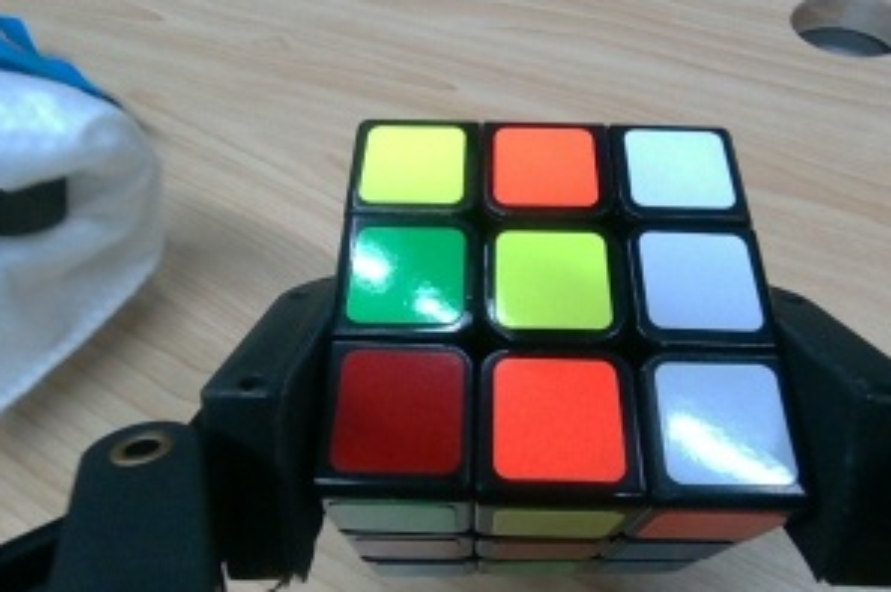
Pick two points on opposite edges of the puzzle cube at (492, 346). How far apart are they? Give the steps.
True span ≈ 5.2 cm
Opposite edges: (330, 346), (775, 346)
Span in the image = 775 − 330 = 445 px
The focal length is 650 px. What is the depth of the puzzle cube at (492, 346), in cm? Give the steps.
Distance from the camera = focal length × true span ÷ span in the image = 650 × 5.2 ÷ 445 = 7.6 cm
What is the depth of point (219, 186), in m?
0.26
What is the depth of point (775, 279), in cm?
20.3
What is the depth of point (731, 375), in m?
0.07
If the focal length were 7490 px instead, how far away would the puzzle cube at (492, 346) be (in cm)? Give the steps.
Distance from the camera = focal length × true span ÷ span in the image = 7490 × 5.2 ÷ 445 = 87.5 cm
